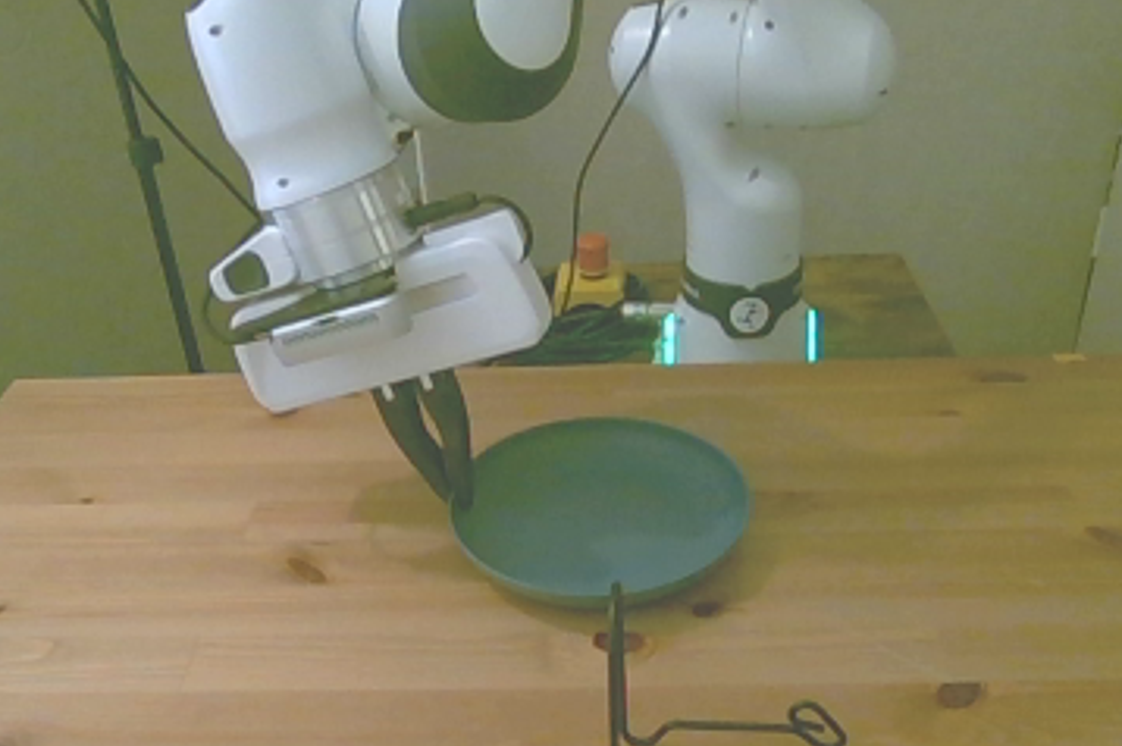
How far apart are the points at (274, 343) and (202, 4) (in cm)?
20.4
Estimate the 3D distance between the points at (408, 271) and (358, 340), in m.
0.059
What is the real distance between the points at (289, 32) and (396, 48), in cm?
5.7
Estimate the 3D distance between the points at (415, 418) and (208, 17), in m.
0.262
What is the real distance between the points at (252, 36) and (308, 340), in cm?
18.5
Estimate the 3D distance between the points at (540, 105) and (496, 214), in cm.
6.9
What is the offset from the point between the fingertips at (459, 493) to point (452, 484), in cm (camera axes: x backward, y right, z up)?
1.6, -0.3, 0.7
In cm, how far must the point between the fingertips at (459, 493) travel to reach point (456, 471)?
2.5
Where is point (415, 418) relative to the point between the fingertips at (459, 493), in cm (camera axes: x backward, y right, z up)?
3.1, -2.5, 4.9
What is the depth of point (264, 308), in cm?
74.5
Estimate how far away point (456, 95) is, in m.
0.651
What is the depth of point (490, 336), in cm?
73.2
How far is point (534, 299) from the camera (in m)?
0.726
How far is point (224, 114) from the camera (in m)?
0.683
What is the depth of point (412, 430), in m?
0.783
